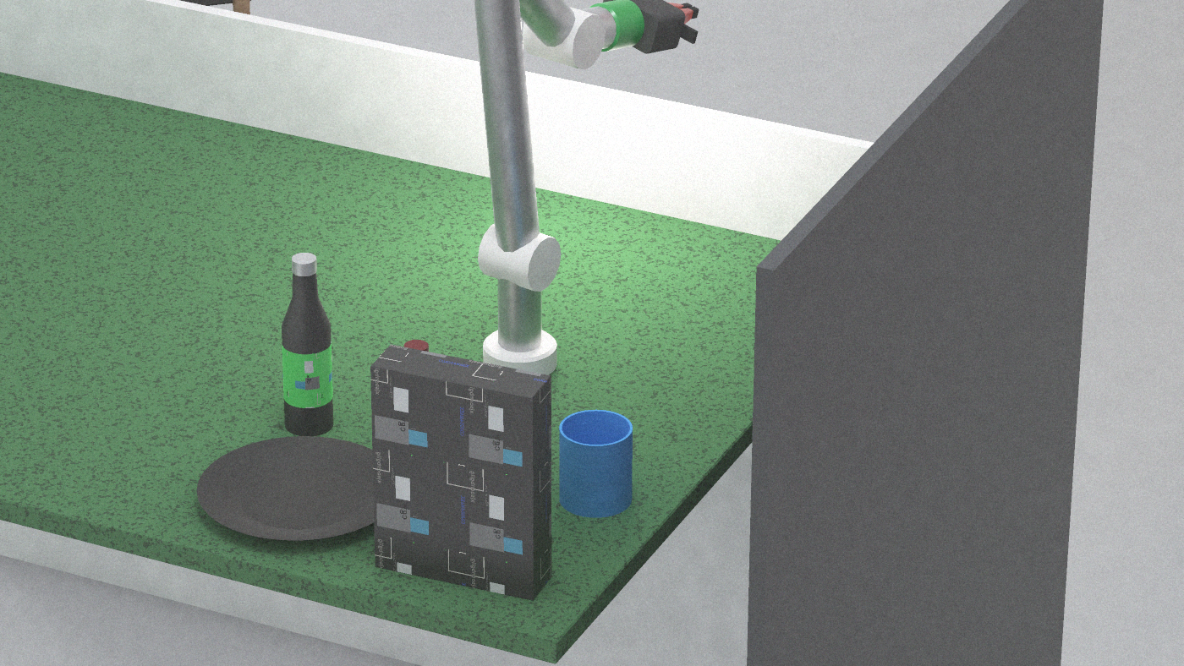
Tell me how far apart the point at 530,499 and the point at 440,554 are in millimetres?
149

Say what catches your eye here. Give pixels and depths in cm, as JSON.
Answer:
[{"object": "bottle", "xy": [307, 355], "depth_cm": 536.4}, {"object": "plate", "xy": [291, 488], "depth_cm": 529.9}]

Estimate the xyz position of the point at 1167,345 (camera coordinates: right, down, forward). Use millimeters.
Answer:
(957, 20, 7355)

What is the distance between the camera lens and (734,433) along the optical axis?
5.43 metres

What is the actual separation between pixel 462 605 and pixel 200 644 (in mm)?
1525

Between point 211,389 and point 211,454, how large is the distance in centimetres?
16.3

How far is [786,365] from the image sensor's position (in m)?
4.74

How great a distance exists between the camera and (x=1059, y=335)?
5673 mm

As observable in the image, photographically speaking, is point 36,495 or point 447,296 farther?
point 447,296

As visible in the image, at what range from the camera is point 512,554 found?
5067 millimetres

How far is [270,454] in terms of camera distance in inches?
210.73

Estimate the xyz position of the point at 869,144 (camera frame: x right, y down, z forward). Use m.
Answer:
(0.363, -0.247, 5.775)

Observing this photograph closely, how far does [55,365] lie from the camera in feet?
18.29

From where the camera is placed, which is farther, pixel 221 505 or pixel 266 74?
pixel 266 74

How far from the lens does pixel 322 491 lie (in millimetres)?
5294

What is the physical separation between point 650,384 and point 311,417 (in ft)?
1.44

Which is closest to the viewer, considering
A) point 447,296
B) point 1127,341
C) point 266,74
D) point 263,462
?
point 263,462

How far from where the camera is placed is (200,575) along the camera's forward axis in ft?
21.64
